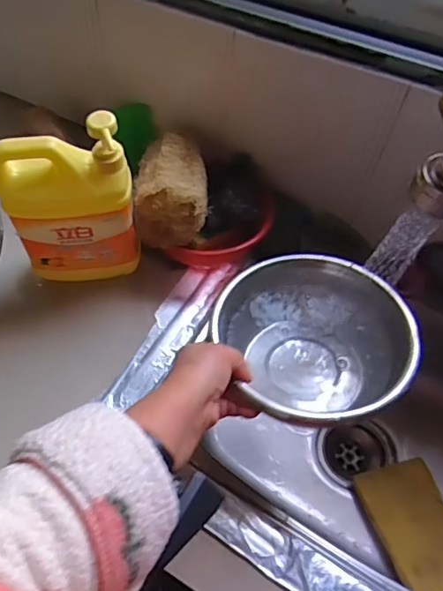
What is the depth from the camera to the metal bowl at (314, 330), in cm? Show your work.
Edges: (209, 337), (421, 338)
Physical size across the view ≈ 22.2 cm
Size in pixels = sqrt((421 - 209)^2 + (338 - 337)^2) = 212 px
Focal length ≈ 500 px
Depth = focal length * physical size / size in pixels = 500 * 22.2 / 212 = 52.4 cm
